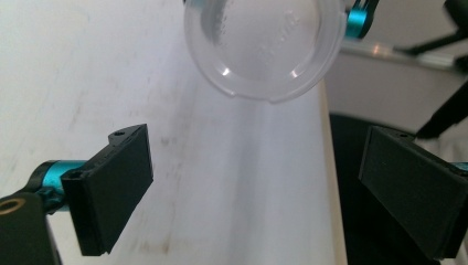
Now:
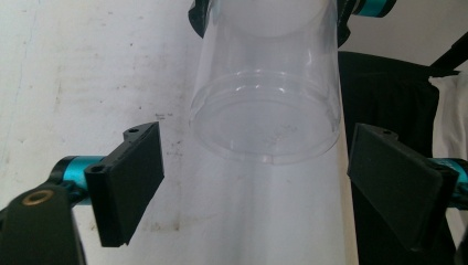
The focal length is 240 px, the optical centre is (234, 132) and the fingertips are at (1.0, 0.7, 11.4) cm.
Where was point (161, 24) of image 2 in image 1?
[177, 67]
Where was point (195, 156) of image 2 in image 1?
[193, 178]
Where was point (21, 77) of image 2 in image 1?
[47, 98]
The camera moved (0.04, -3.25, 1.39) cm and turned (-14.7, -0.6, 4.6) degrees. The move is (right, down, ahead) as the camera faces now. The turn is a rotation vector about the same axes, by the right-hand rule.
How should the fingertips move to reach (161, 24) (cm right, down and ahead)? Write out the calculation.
In image 1: (177, 67)
Lens distortion: small
With the camera's turn undone = (177, 67) rotated by (14.7, 0.6, -4.6) degrees = (165, 0)
Disparity in y = 0 − 24 = -24 px
Pixels from centre = 0 − 132 = -132 px
Depth = (focal length × move down − pixels from centre × move ahead) ÷ disparity = (240 × (-3.25) − (-132) × 1.39) ÷ (-24) = (-780 − (-183.48)) ÷ (-24) = -596.52 ÷ (-24) = 24.9 cm
Right of the camera = (x − centre x) × depth ÷ focal length = (161 − 234) × 24.9 ÷ 240 = -7.6 cm
Down from the camera = (y − centre y) × depth ÷ focal length = (24 − 132) × 24.9 ÷ 240 = -11.2 cm
Offset = (right, down, depth) − fingertips = (-7.6, -11.2, 24.9) − (1.0, 0.7, 11.4) = (-8.6, -11.9, 13.5) cm
Between the fingers? no
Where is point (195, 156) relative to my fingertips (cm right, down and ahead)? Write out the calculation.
In image 1: (193, 178)
Lens distortion: small
With the camera's turn undone = (193, 178) rotated by (14.7, 0.6, -4.6) degrees = (198, 119)
Disparity in y = 119 − 156 = -37 px
Pixels from centre = 119 − 132 = -13 px
Depth = (focal length × move down − pixels from centre × move ahead) ÷ disparity = (240 × (-3.25) − (-13) × 1.39) ÷ (-37) = (-780 − (-18.07)) ÷ (-37) = -761.93 ÷ (-37) = 20.6 cm
Right of the camera = (x − centre x) × depth ÷ focal length = (195 − 234) × 20.6 ÷ 240 = -3.3 cm
Down from the camera = (y − centre y) × depth ÷ focal length = (156 − 132) × 20.6 ÷ 240 = 2.1 cm
Offset = (right, down, depth) − fingertips = (-3.3, 2.1, 20.6) − (1.0, 0.7, 11.4) = (-4.3, 1.4, 9.2) cm
Between the fingers? no
